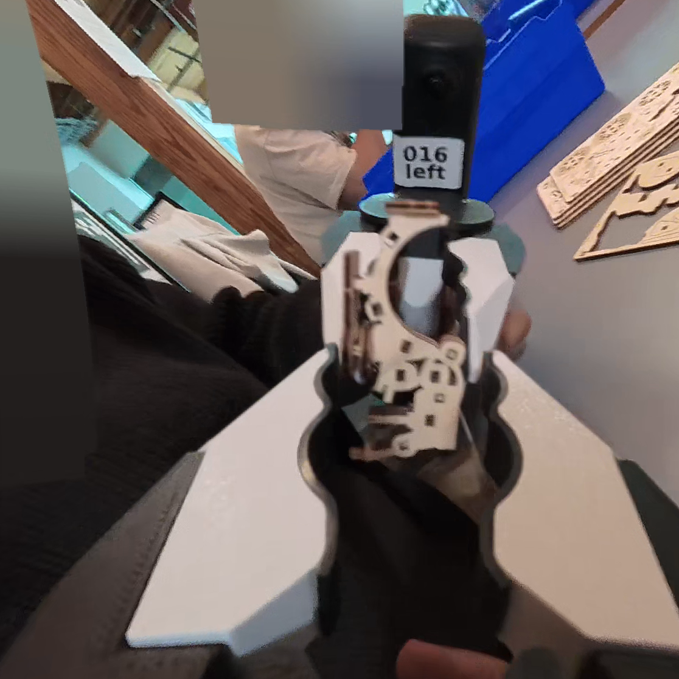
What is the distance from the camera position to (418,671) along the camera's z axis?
17.0 cm

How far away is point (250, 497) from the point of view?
83mm

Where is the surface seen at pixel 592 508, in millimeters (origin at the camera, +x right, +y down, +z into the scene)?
(42, 28, 73)

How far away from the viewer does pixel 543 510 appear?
0.073 meters

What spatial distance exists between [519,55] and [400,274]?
0.433 metres

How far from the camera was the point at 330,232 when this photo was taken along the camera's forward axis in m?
0.252

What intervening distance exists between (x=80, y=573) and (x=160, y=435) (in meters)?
0.184

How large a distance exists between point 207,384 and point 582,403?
20.6 cm

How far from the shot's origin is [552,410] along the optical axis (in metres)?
0.098

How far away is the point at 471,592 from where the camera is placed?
0.198 meters

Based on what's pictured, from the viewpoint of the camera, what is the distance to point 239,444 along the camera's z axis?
0.318ft

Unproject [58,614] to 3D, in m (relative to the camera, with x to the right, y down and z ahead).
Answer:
(-0.037, 0.037, 0.067)

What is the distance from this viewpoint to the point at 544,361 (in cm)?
26.8

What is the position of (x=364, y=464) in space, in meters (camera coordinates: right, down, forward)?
(0.018, 0.083, 0.309)

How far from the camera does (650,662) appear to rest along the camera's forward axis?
5.1cm

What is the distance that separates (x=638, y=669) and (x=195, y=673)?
0.053m
